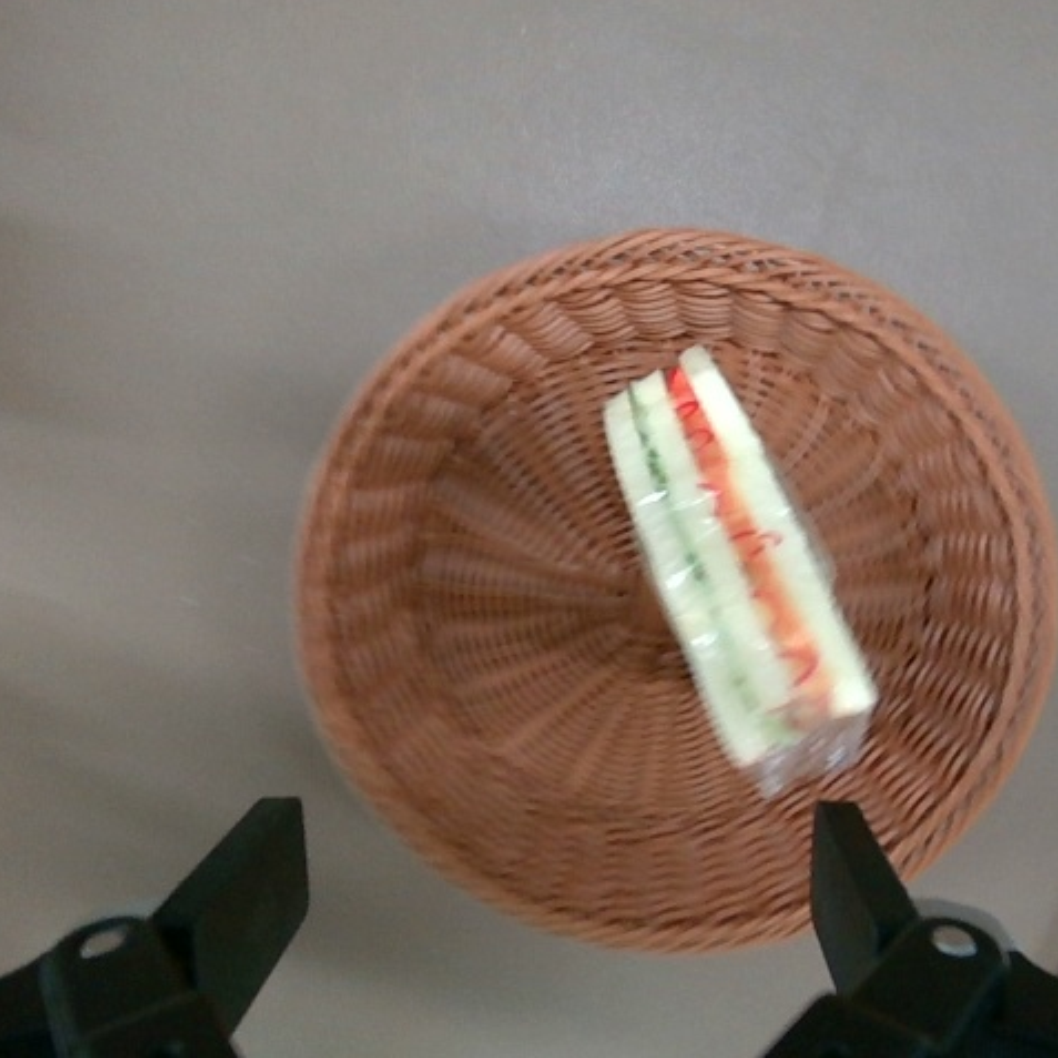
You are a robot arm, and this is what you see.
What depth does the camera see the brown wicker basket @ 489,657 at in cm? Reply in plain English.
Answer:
It's roughly 38.4 cm from the lens.
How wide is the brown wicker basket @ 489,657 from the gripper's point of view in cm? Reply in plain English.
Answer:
Something like 28.7 cm.
